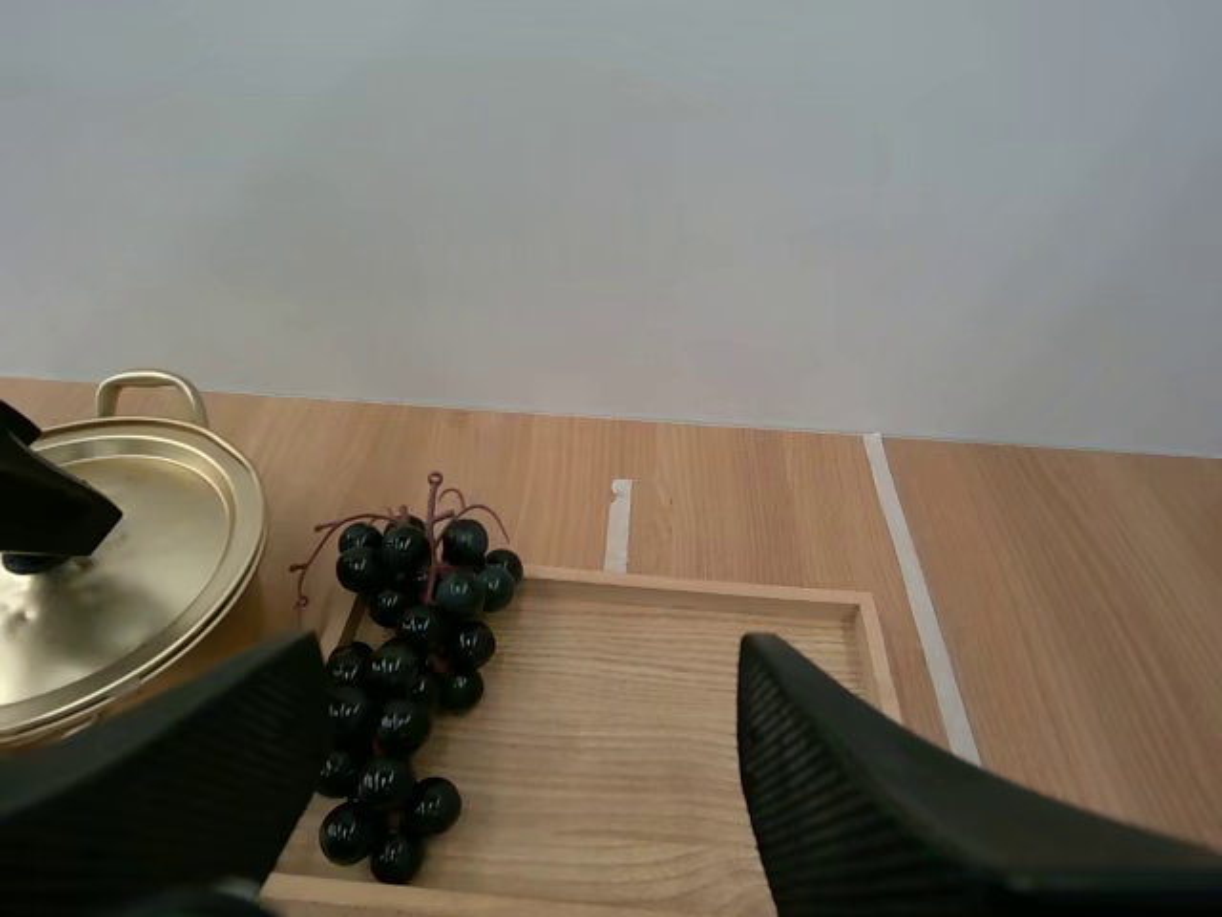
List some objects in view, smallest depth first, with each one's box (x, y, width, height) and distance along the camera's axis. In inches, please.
1. gold metal pot: [0, 371, 267, 374]; 10.9 in
2. wooden tray: [265, 569, 634, 348]; 12.2 in
3. black grape bunch: [290, 472, 233, 413]; 12.9 in

